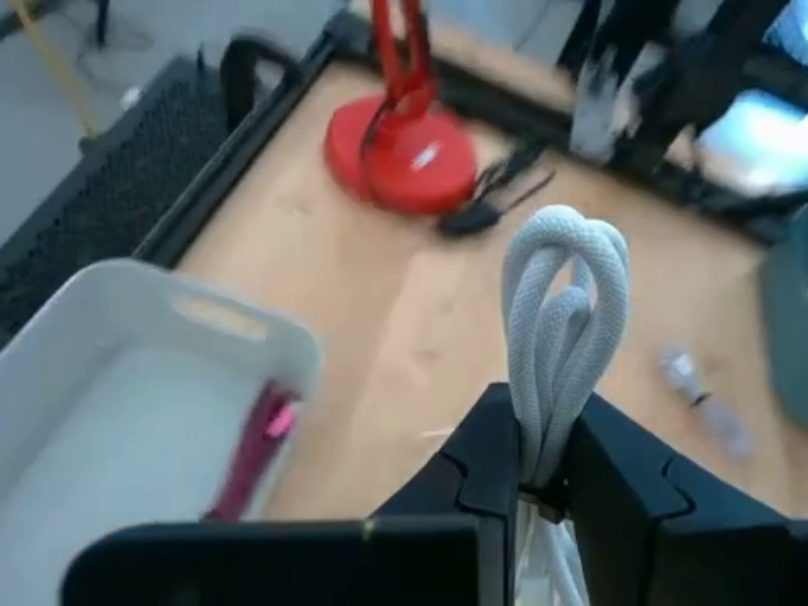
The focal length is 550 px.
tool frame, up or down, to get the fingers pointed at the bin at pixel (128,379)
down
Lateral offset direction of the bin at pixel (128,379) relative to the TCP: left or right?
left
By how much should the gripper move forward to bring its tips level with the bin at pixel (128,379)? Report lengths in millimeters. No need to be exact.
205 millimeters
